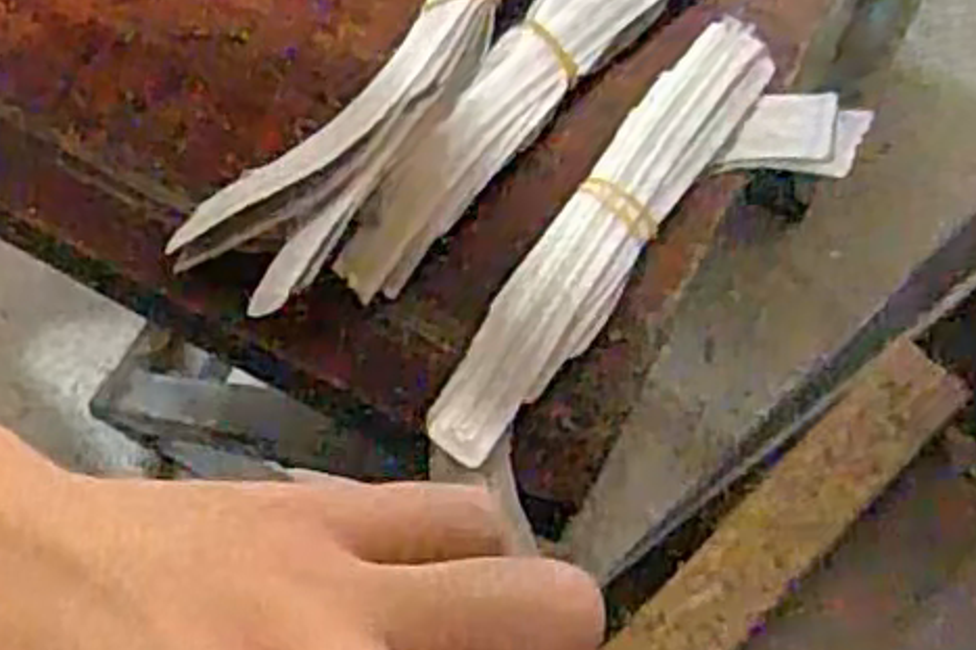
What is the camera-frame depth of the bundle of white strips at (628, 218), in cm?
45.3
